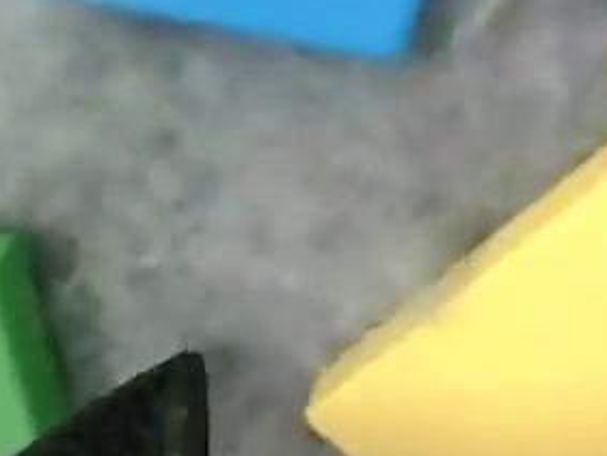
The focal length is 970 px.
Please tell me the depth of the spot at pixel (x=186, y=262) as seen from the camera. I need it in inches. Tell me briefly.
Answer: Seen from the camera, the spot at pixel (x=186, y=262) lies at a depth of 4.4 in.
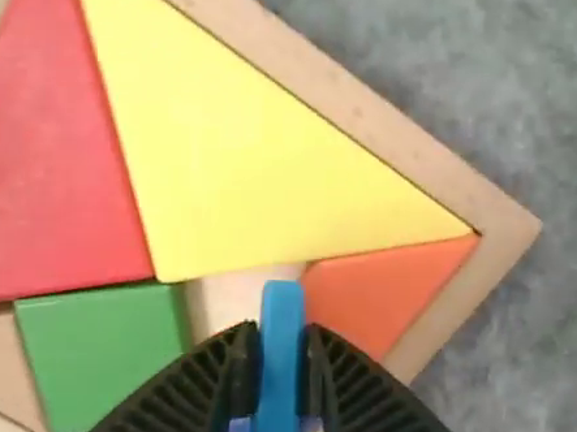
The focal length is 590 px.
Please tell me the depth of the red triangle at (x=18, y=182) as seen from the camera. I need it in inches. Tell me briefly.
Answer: Seen from the camera, the red triangle at (x=18, y=182) lies at a depth of 4.8 in.
